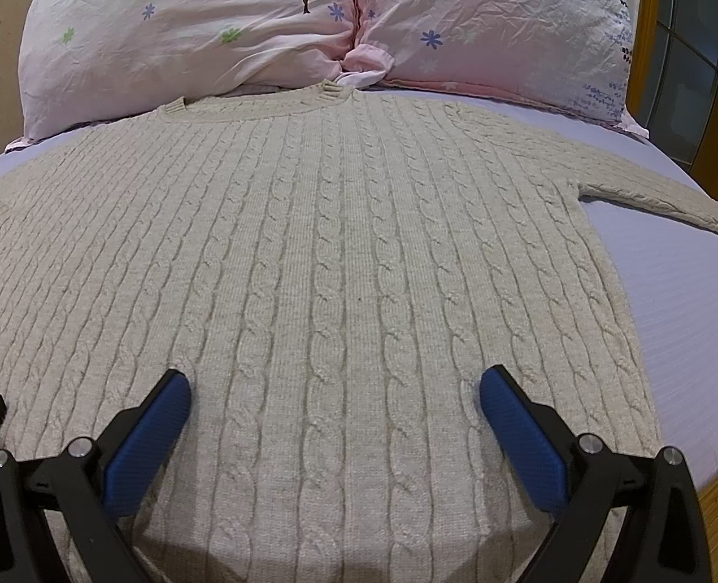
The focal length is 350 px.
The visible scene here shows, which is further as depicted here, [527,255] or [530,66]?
[530,66]

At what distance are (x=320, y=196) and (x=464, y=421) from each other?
13.7cm

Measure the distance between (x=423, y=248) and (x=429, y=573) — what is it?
0.14m

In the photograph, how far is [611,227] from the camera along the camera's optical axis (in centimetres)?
20.8

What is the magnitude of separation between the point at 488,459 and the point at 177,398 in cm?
10.1

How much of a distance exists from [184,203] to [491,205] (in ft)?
0.59

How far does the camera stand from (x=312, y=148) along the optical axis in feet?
0.74

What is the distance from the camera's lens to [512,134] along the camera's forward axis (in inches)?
10.79

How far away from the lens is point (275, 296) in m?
0.14

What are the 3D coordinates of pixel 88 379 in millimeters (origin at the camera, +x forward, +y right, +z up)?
(102, -104, -36)

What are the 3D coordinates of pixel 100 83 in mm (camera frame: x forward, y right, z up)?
(321, -357, 290)

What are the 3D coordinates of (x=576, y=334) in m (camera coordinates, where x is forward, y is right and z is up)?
(0.130, 0.095, -0.020)

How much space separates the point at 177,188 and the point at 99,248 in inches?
2.48

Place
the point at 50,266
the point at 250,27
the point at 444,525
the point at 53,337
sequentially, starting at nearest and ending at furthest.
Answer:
the point at 444,525
the point at 53,337
the point at 50,266
the point at 250,27

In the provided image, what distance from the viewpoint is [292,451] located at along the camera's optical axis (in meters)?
0.10

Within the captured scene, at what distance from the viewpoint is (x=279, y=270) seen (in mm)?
149

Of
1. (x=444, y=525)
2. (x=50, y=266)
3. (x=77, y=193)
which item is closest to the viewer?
(x=444, y=525)

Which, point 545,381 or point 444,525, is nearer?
point 444,525

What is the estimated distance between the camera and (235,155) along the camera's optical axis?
217 mm

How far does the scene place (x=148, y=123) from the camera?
0.901ft

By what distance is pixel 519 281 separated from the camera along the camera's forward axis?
151mm

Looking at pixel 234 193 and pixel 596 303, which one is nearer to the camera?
pixel 596 303

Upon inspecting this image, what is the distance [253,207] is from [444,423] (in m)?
0.14
